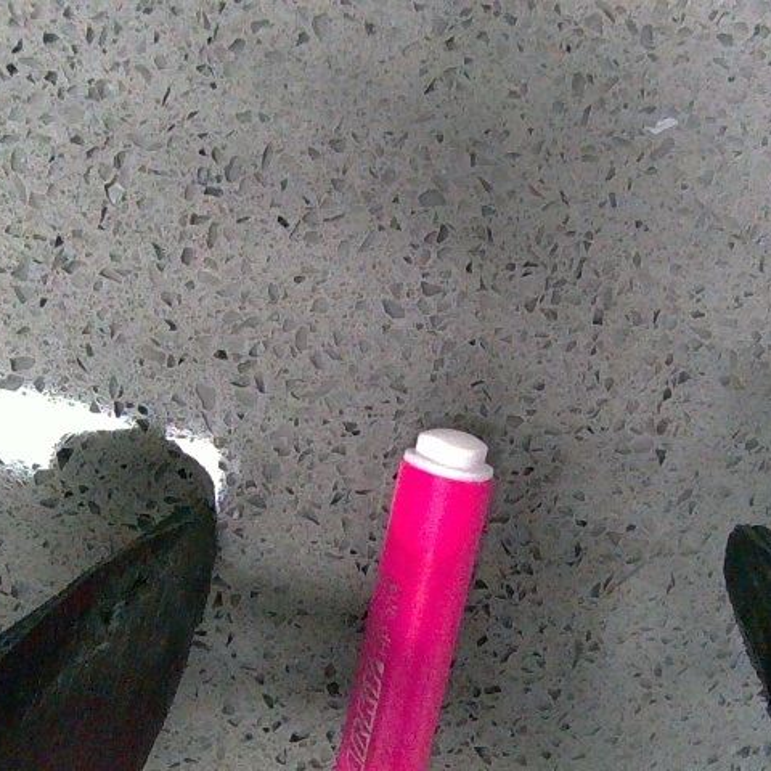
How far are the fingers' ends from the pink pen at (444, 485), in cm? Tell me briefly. Distance is 1.0 centimetres.
